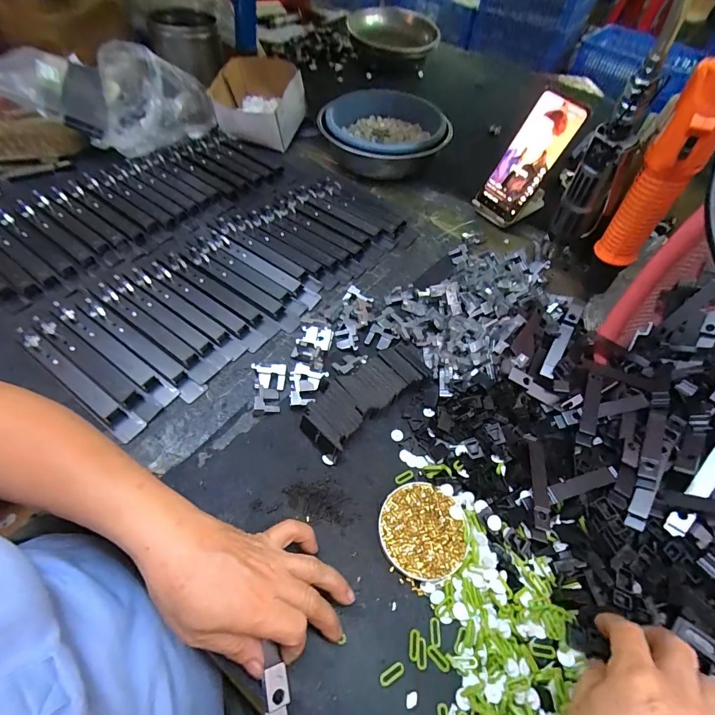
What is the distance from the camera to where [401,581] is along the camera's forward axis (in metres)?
0.310

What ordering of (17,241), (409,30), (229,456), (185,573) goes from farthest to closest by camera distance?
(409,30) > (17,241) > (229,456) > (185,573)

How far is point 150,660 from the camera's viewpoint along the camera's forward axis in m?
0.286

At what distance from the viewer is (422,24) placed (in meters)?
0.915

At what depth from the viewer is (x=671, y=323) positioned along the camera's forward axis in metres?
0.444

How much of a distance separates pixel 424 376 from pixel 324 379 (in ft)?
0.346

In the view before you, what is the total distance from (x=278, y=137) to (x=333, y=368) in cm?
47.6

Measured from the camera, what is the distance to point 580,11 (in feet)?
6.150

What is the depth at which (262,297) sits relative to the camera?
466 millimetres

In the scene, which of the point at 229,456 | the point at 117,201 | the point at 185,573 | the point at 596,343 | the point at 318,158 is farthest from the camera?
the point at 318,158

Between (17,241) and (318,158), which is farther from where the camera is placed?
(318,158)

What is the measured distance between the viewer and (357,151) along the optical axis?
59.2 centimetres

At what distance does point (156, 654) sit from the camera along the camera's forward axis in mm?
292

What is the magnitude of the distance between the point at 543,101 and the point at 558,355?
356mm

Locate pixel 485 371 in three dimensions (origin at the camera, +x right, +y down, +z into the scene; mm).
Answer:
(138, 15, 413)

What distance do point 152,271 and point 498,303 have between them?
421 millimetres

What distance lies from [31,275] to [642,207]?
0.674m

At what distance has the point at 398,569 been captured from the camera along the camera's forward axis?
1.013ft

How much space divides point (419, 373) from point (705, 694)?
28.9 cm

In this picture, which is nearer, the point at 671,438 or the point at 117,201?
the point at 671,438

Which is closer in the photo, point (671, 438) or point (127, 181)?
point (671, 438)

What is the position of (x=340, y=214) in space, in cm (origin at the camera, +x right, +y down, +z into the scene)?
(-2.5, -21.7, 58.1)

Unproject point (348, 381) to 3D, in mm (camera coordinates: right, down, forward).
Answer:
(-10, 25, 402)
